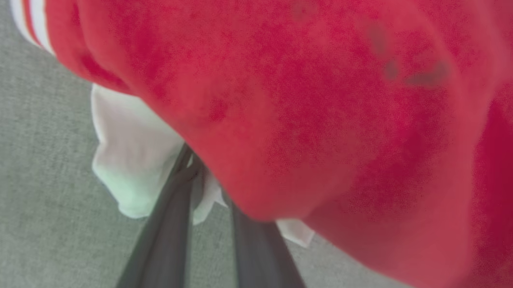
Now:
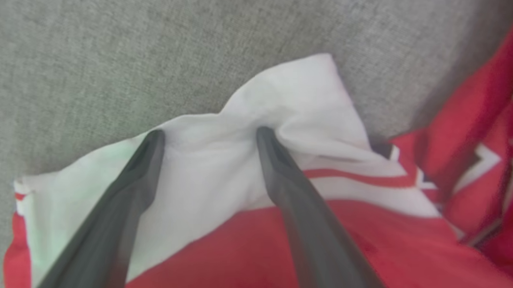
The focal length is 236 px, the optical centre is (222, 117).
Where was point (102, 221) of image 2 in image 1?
on the gripper
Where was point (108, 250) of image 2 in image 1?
on the gripper
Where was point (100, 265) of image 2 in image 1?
on the gripper
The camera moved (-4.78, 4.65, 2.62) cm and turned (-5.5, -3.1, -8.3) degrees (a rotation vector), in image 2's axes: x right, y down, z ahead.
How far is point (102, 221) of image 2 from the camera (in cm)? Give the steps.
Match in image 1: it moves with the camera, so can't triangulate
Estimated depth ≈ 6.5 cm
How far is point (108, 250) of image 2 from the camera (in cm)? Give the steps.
Match in image 1: it moves with the camera, so can't triangulate
Estimated depth ≈ 6.0 cm
